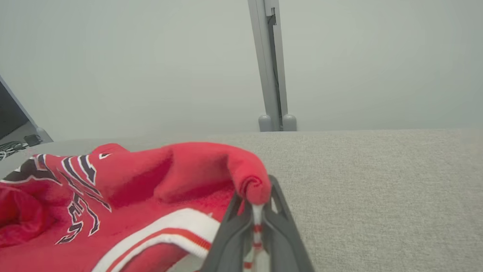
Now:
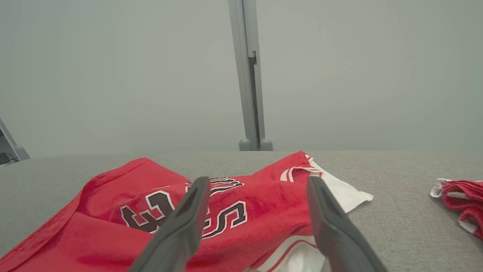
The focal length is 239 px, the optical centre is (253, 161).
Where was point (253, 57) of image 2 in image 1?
[272, 16]
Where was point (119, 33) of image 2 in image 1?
out of view
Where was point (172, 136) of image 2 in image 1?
[186, 114]
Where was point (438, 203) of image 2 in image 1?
out of view
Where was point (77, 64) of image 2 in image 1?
[82, 39]
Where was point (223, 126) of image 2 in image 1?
[240, 101]
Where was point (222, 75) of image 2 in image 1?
[236, 41]
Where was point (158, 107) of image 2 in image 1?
[169, 82]
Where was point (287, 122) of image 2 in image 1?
[313, 93]
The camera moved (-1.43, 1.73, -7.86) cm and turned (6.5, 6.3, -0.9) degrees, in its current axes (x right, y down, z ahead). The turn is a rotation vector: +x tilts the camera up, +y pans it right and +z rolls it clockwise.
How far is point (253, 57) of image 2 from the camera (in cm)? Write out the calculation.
In image 1: (272, 16)
Lens distortion: small
With the camera's turn undone = (272, 16) rotated by (-6.5, -6.3, 0.9) degrees = (247, 51)
Disparity in x = 247 - 253 = -6 px, too small to triangulate
Depth by eye: about 65.8 cm
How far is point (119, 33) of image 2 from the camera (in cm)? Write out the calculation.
In image 1: out of view, so can't triangulate
Depth by eye: about 67.5 cm
